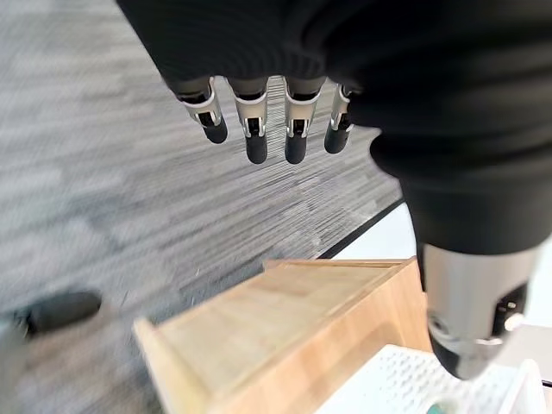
Q1. camera to the point at (14, 172) distance pls
In cm, please.
A1. 52.6 cm

Q2. What's the camera's distance to the point at (231, 279) in cm?
A2. 71.3 cm

Q3. Depth estimate for the point at (259, 116), please. In cm, please.
A3. 15.2 cm

Q4. What's the z-distance of the point at (372, 326) from the camera in cm?
A4. 34.8 cm

Q5. Estimate the distance from the camera to the point at (399, 117). In cm, please.
A5. 5.2 cm

